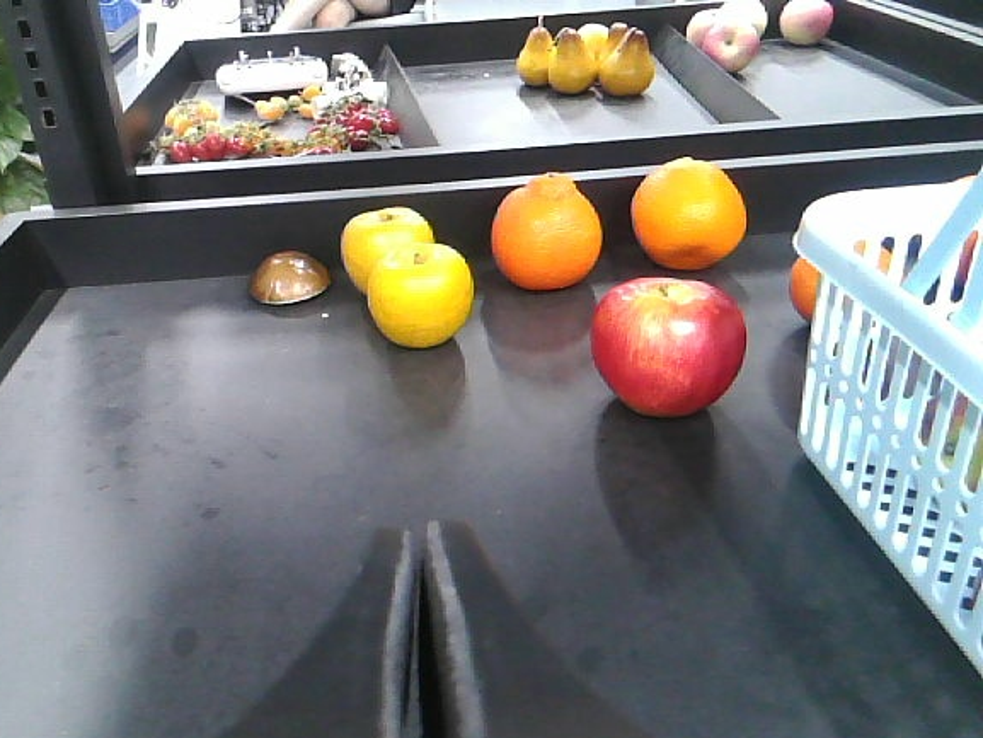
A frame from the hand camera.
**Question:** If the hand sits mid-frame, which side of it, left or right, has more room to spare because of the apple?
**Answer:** Left.

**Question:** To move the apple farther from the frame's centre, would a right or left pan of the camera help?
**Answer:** Left.

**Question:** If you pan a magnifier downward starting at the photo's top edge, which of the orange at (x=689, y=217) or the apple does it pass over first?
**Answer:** The orange.

